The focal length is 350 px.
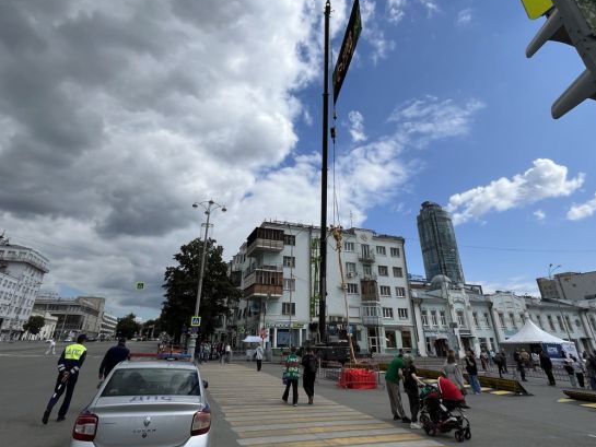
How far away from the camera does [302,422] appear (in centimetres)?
917

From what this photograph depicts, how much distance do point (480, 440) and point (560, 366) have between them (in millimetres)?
28074

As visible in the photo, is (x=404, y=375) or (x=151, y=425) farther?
(x=404, y=375)

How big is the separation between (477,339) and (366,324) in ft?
54.3

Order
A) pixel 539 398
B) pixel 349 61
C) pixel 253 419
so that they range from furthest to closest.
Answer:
pixel 349 61 → pixel 539 398 → pixel 253 419

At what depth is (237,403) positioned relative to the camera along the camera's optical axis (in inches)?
459

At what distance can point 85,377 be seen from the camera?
17430 mm

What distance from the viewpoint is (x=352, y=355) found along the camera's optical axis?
21.9 metres

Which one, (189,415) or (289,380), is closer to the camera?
(189,415)

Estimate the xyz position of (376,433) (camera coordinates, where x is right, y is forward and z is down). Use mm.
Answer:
(1781, 8269, 4738)

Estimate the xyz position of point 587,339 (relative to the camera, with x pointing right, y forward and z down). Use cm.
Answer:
(4757, 5905, 1885)

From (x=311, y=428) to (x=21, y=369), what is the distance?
1822cm

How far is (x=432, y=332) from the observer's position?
1891 inches

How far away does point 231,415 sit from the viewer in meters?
9.79

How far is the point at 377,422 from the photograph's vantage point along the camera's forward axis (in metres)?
9.43

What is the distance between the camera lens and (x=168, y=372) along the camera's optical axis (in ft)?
18.6

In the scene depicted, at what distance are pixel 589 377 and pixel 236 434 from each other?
679 inches

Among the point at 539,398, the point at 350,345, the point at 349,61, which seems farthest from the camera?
the point at 350,345

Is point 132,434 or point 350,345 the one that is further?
point 350,345

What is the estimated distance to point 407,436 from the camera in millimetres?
8067

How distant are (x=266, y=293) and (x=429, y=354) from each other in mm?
23572

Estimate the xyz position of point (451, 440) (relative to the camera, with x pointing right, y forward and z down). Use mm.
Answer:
(3285, 7853, 4649)

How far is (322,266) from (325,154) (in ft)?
26.7
